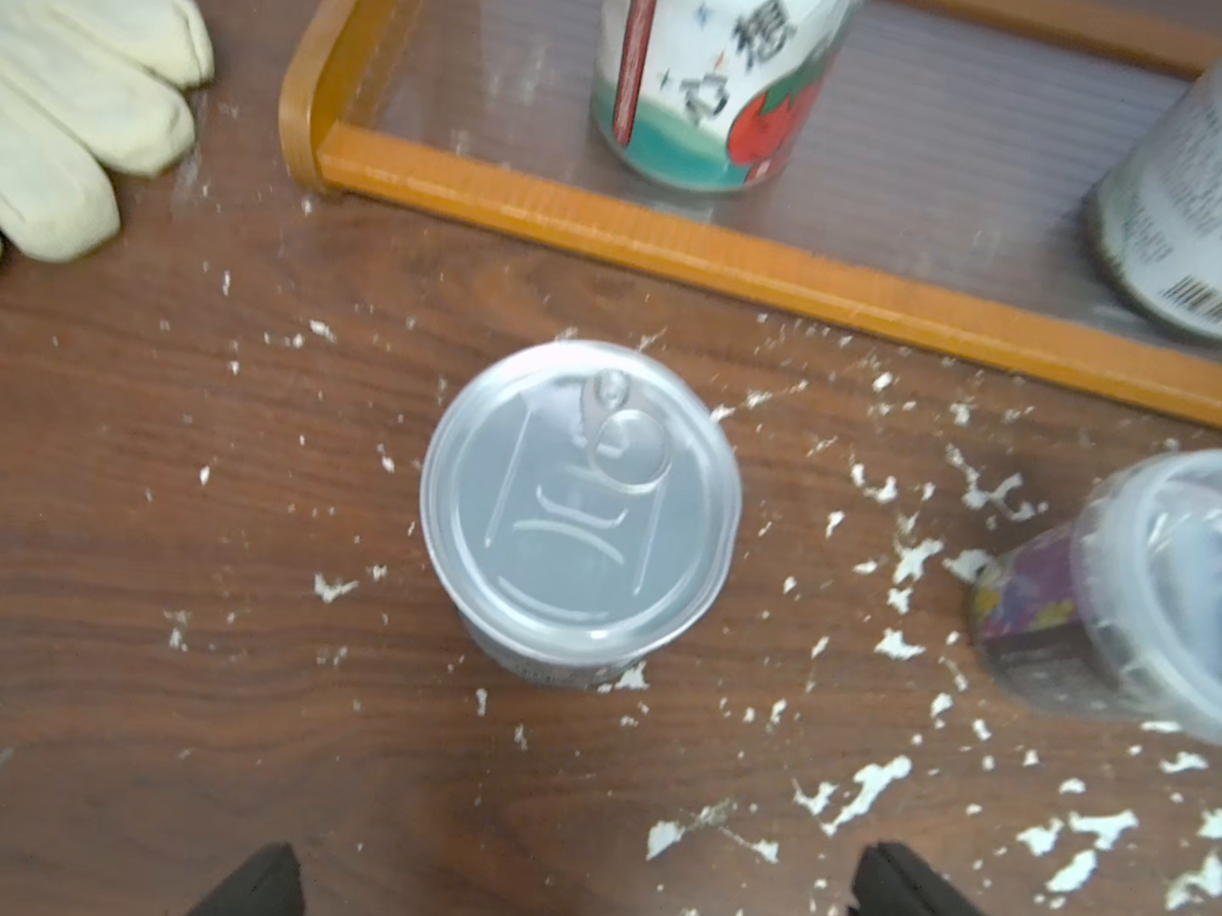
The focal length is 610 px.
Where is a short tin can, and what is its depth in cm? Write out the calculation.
Position in the image: (579, 490)
Edges: (490, 366), (667, 645)
Apparent span = √((667 − 490)² + (645 − 366)²) = 330 px
Real span ≈ 7.5 cm
Distance from the camera = focal length × real span ÷ apparent span = 610 × 7.5 ÷ 330 = 13.9 cm
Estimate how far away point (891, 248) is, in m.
0.250
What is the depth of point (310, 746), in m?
0.181
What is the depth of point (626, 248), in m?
0.215
